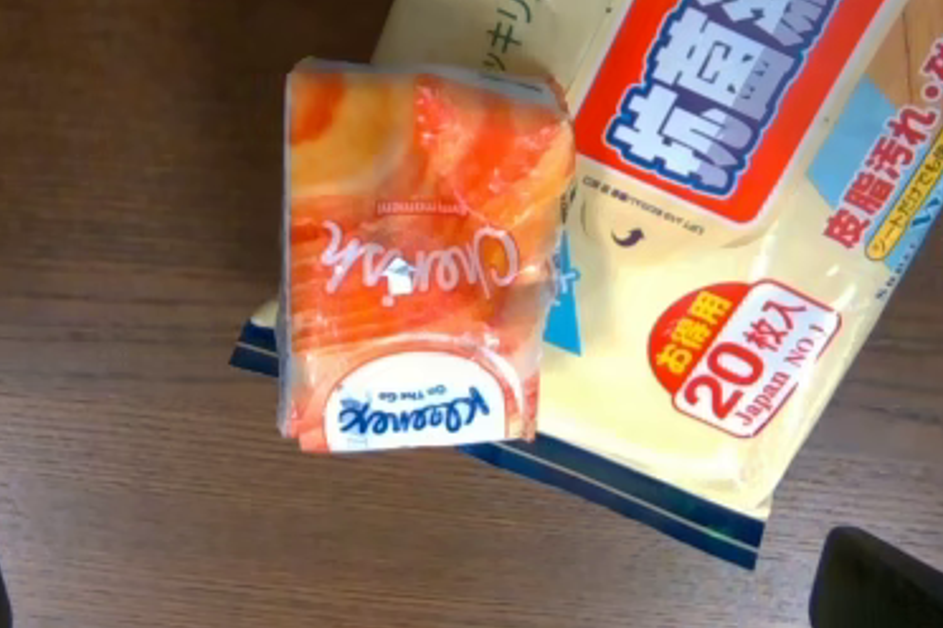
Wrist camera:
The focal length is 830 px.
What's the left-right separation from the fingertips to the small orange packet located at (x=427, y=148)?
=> My estimate is 0.003 m to the right.
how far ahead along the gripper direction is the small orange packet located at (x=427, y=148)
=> About 0.073 m, forward only.
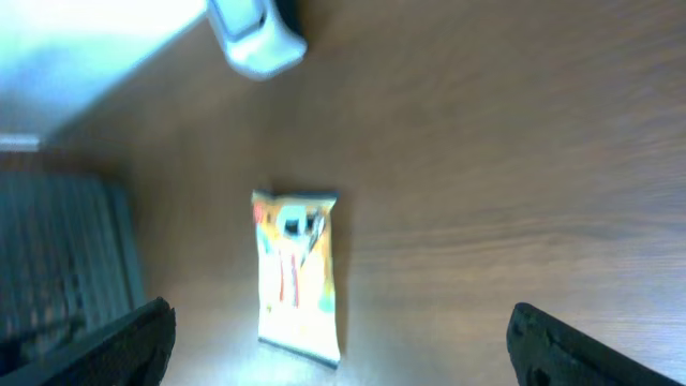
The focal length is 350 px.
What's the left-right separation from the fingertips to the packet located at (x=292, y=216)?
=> My estimate is 0.063 m to the left.
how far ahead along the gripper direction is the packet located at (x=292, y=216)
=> About 0.318 m, forward only.
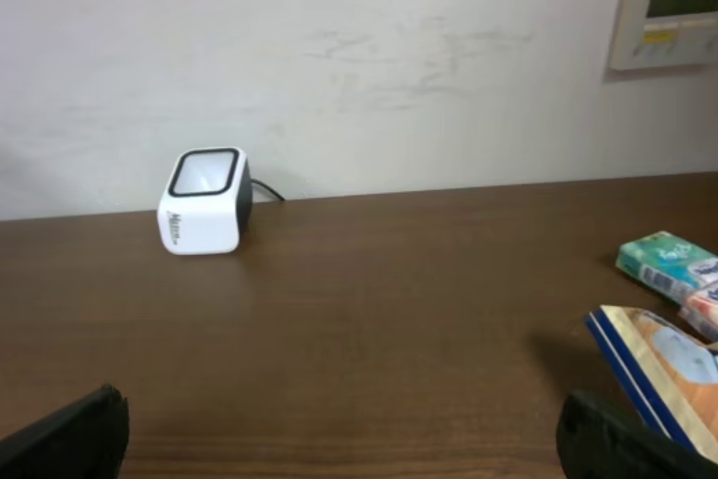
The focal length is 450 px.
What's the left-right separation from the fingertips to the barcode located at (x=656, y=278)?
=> My estimate is 0.268 m to the right.
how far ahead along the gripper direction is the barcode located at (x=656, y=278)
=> About 0.265 m, forward only.
